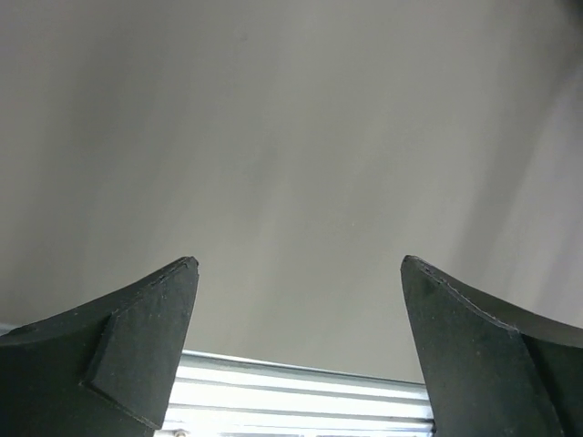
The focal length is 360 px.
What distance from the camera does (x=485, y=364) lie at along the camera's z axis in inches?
3.21

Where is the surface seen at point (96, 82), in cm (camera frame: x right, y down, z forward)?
(-15.5, -10.6, 27.2)

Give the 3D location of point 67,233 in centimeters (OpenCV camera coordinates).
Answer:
(-18.8, 1.2, 29.0)

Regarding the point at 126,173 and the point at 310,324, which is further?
the point at 310,324

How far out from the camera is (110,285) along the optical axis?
1.024 feet

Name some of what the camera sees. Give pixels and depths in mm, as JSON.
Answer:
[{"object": "bare table", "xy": [291, 137], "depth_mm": 343}, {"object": "rail", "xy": [301, 391], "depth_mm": 423}]

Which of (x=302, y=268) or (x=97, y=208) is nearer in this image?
(x=97, y=208)

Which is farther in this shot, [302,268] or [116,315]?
[302,268]

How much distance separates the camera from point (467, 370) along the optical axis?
0.09 metres

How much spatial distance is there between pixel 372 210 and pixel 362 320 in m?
0.14

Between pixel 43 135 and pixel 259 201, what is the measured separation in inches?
7.13

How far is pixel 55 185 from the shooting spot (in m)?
0.28

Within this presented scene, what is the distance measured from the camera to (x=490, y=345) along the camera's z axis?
7.9 cm

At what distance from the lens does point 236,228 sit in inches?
13.55

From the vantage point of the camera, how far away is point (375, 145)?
1.248ft

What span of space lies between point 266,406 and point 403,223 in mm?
265

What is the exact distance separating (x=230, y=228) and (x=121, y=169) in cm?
10.7

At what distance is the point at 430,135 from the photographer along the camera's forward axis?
405 mm
